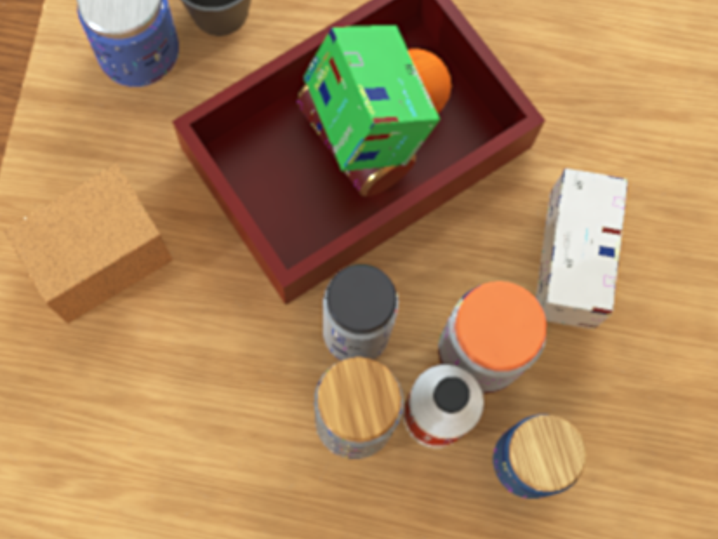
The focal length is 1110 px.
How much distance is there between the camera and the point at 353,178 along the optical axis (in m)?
1.090

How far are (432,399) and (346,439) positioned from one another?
85 mm

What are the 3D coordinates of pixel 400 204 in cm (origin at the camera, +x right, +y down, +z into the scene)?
(3.9, -6.2, 105.3)

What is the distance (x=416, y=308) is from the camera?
3.626 ft

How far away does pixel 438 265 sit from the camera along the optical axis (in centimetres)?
111.7

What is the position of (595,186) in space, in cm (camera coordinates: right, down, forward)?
(22.2, -7.8, 106.7)

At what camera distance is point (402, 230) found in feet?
3.684

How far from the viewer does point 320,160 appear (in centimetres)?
113.7

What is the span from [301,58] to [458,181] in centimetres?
19.7

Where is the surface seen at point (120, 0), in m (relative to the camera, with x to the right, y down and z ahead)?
(-0.228, -0.258, 1.043)

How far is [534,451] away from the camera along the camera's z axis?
979 mm

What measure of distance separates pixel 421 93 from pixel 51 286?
1.257ft

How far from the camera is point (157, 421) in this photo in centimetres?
106.9

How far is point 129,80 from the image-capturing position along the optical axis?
3.718ft

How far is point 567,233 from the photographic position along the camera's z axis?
3.461 ft
